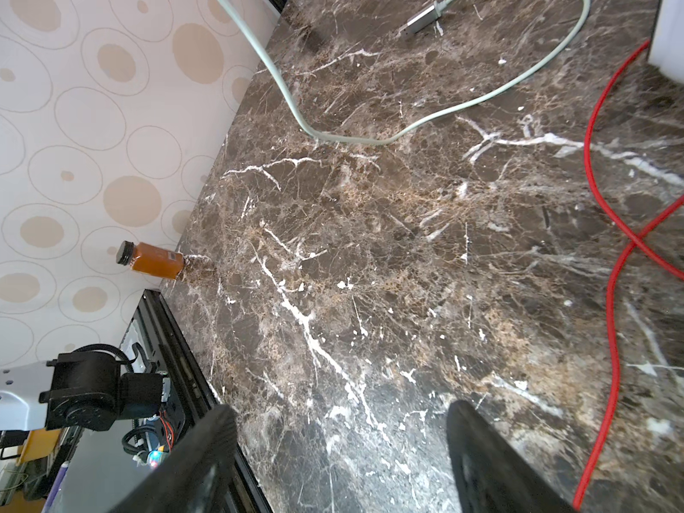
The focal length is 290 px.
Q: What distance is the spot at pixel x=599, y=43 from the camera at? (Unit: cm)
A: 21.7 cm
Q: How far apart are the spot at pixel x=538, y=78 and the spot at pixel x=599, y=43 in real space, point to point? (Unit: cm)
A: 4.1 cm
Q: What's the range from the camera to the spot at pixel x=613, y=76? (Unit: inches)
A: 7.8 in
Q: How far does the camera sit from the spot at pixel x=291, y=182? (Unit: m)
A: 0.431 m
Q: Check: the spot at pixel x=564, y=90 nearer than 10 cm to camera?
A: No
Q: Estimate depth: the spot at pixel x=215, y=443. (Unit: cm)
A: 8.2 cm
